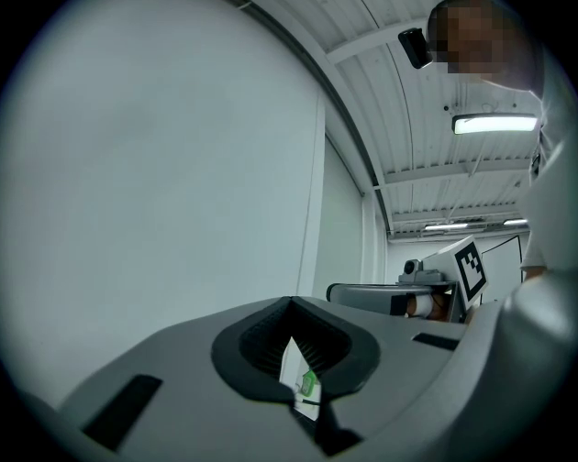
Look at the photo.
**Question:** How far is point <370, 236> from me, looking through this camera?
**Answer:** 185.0 cm.

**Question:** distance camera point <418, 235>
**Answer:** 348.1 cm.

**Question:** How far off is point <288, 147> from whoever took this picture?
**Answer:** 46.5 cm.

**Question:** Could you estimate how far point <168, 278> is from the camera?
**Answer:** 19.2 cm.

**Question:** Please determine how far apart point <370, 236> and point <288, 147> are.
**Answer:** 186.3 cm.

